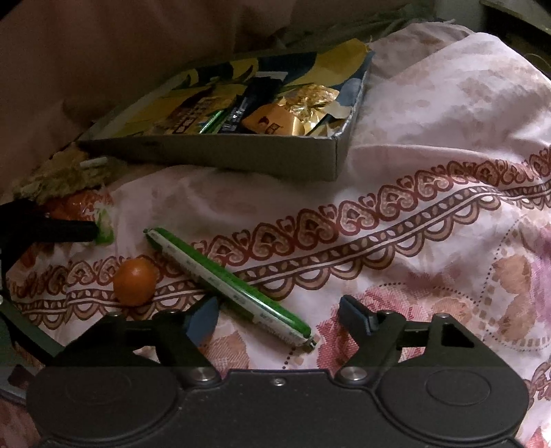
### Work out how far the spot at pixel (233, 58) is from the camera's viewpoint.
13.9in

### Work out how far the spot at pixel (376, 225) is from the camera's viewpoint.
6.9in

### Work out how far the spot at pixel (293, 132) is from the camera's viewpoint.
7.6in

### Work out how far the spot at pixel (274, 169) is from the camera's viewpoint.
7.1in

